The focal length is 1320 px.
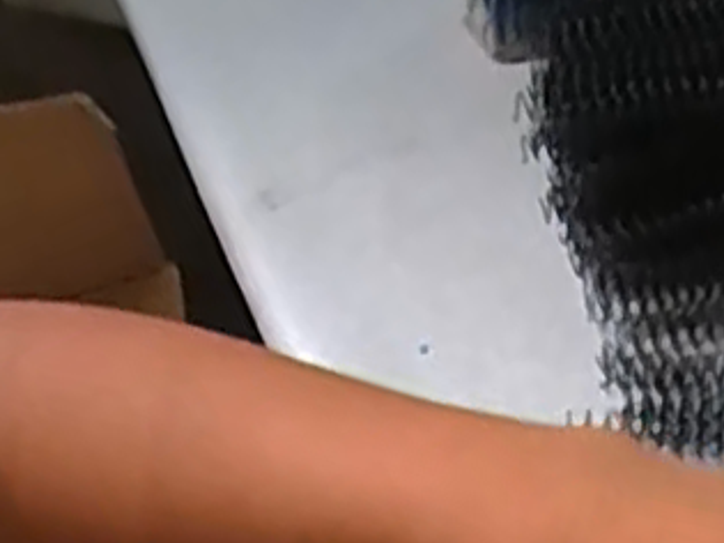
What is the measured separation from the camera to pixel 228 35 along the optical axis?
65.7cm

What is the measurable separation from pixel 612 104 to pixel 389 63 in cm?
16.2

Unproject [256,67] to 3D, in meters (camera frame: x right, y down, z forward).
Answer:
(-0.050, -0.096, 0.629)

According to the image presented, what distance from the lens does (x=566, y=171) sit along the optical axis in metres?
0.475

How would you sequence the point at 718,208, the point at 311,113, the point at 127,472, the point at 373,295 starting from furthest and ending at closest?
the point at 311,113, the point at 373,295, the point at 718,208, the point at 127,472

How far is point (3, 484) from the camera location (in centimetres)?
30.2

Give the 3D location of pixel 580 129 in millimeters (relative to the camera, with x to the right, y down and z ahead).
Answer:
(78, -51, 468)

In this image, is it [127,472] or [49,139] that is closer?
[127,472]

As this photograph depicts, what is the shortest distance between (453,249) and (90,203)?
0.236m

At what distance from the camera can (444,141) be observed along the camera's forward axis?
1.810ft

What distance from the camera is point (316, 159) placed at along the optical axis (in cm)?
56.5

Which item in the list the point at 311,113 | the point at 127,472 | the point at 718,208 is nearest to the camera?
the point at 127,472

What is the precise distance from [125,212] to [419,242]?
0.226 m

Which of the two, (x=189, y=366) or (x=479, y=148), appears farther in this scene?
(x=479, y=148)

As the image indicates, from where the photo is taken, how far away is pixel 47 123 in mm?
616

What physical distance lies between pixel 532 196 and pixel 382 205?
0.064 metres

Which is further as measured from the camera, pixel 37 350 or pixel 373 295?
pixel 373 295

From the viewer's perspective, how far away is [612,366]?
458mm

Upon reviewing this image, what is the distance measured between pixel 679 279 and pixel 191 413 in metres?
0.223

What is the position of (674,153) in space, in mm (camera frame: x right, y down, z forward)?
(111, -42, 460)

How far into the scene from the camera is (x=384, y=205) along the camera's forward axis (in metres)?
0.541

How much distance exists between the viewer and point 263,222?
552 mm
